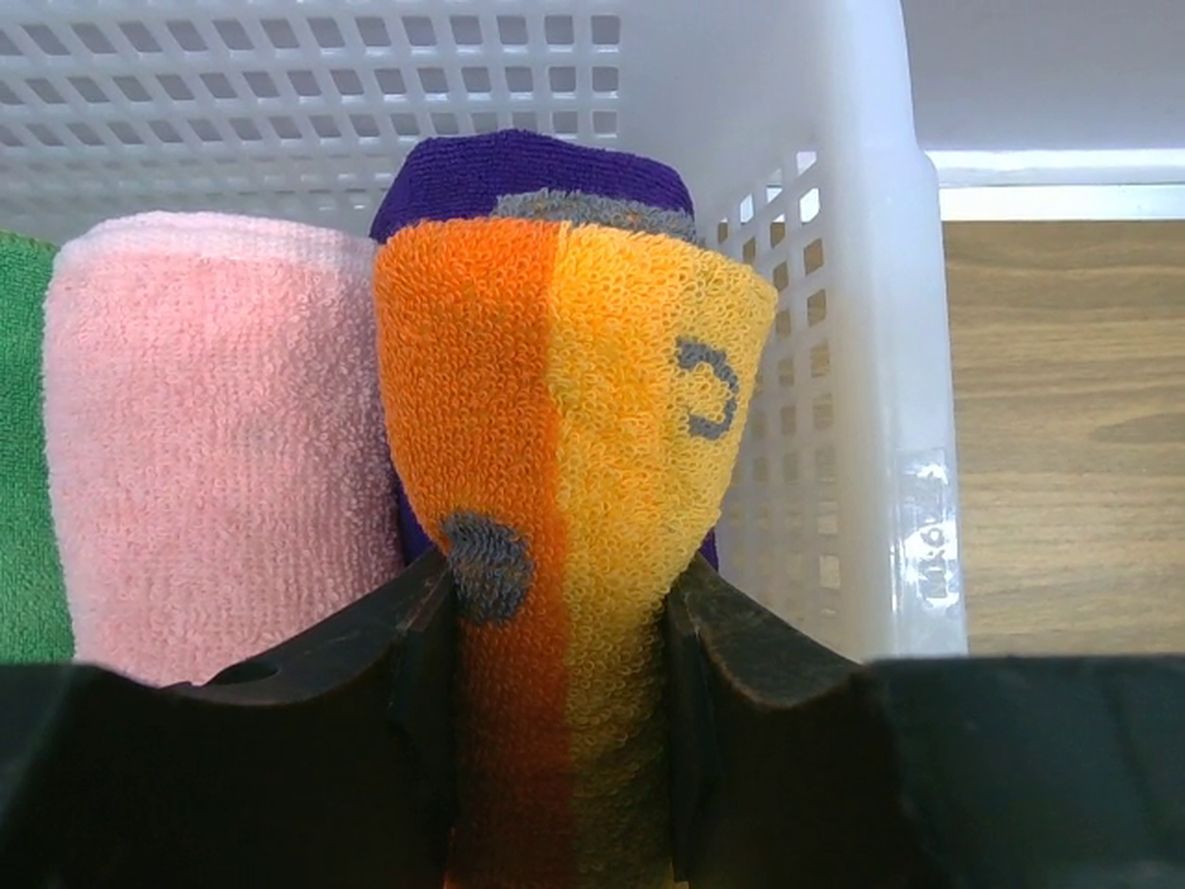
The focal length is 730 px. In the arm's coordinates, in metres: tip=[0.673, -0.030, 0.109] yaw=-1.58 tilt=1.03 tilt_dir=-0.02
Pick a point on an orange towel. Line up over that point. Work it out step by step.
Orange towel: pixel (556, 408)
Going straight down, the gripper lands at: (569, 533)
Gap right in the picture ≈ 0.000 m
Gap up in the picture ≈ 0.014 m
Picture right, in the arm's axes = (cos(yaw), sin(yaw)) = (cos(-1.58), sin(-1.58)) = (-0.009, -1.000)
Picture up, in the arm's axes = (-sin(yaw), cos(yaw)) = (1.000, -0.009)
Move = gap right · picture right + gap up · picture up = 0.000 · (-0.009, -1.000) + 0.014 · (1.000, -0.009) = (0.014, 0.000) m
New position = tip + move = (0.673, -0.030) + (0.014, 0.000) = (0.687, -0.030) m
Distance to move = √(0.014² + 0.000²) = 0.014 m
Lined up before the move (within 0.02 m)? 0.014 < 0.02, so yes
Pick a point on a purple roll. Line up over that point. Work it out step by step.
Purple roll: pixel (526, 171)
Going straight down, the gripper lands at: (569, 533)
Gap right in the picture ≈ -0.009 m
Gap up in the picture ≈ 0.077 m
Picture right, in the arm's axes = (cos(yaw), sin(yaw)) = (cos(-1.58), sin(-1.58)) = (-0.009, -1.000)
Picture up, in the arm's axes = (-sin(yaw), cos(yaw)) = (1.000, -0.009)
Move = gap right · picture right + gap up · picture up = -0.009 · (-0.009, -1.000) + 0.077 · (1.000, -0.009) = (0.077, 0.008) m
New position = tip + move = (0.673, -0.030) + (0.077, 0.008) = (0.750, -0.022) m
Distance to move = √(0.077² + 0.008²) = 0.077 m
Lined up before the move (within 0.02 m)? 0.077 ≥ 0.02, so no
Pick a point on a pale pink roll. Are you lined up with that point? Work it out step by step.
Pale pink roll: pixel (202, 428)
Going straight down, the gripper lands at: (569, 533)
Gap right in the picture ≈ -0.073 m
Gap up in the picture ≈ 0.021 m
Picture right, in the arm's axes = (cos(yaw), sin(yaw)) = (cos(-1.58), sin(-1.58)) = (-0.009, -1.000)
Picture up, in the arm's axes = (-sin(yaw), cos(yaw)) = (1.000, -0.009)
Move = gap right · picture right + gap up · picture up = -0.073 · (-0.009, -1.000) + 0.021 · (1.000, -0.009) = (0.022, 0.073) m
New position = tip + move = (0.673, -0.030) + (0.022, 0.073) = (0.695, 0.043) m
Distance to move = √(0.022² + 0.073²) = 0.076 m
Lined up (within 0.02 m)? 0.076 ≥ 0.02, so no
